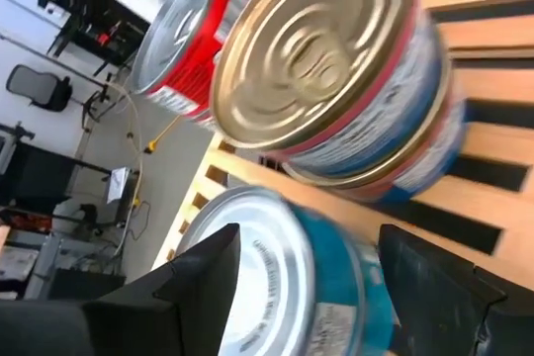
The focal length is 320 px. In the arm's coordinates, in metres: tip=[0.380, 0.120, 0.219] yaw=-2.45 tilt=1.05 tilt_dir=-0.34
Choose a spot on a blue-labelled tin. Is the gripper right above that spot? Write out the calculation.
Blue-labelled tin: at (311, 311)
Spot straight below the gripper: (321, 239)
Error right in the picture ≈ -0.003 m
Error up in the picture ≈ -0.024 m
Picture right, in the arm's axes = (cos(yaw), sin(yaw)) = (cos(-2.45), sin(-2.45)) = (-0.770, -0.638)
Picture up, in the arm's axes = (-sin(yaw), cos(yaw)) = (0.638, -0.770)
Move = error right × picture right + error up × picture up = -0.003 × (-0.770, -0.638) + (-0.024) × (0.638, -0.770) = (-0.013, 0.020) m
Goal = tip + move = (0.380, 0.120) + (-0.013, 0.020) = (0.367, 0.140) m
Distance to move = √((-0.013)² + 0.020²) = 0.024 m
Lined up (within 0.02 m)? 0.024 ≥ 0.02, so no
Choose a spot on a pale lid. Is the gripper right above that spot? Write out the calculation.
Pale lid: at (306, 50)
Spot straight below the gripper: (321, 239)
Error right in the picture ≈ 0.019 m (measured in the arm's xy plane; from this camera angle, the point appears left of the landing spot)
Error up in the picture ≈ 0.054 m
Picture right, in the arm's axes = (cos(yaw), sin(yaw)) = (cos(-2.45), sin(-2.45)) = (-0.770, -0.638)
Picture up, in the arm's axes = (-sin(yaw), cos(yaw)) = (0.638, -0.770)
Move = error right × picture right + error up × picture up = 0.019 × (-0.770, -0.638) + 0.054 × (0.638, -0.770) = (0.020, -0.054) m
Goal = tip + move = (0.380, 0.120) + (0.020, -0.054) = (0.400, 0.066) m
Distance to move = √(0.020² + (-0.054)²) = 0.058 m
Lined up (within 0.02 m)? 0.058 ≥ 0.02, so no
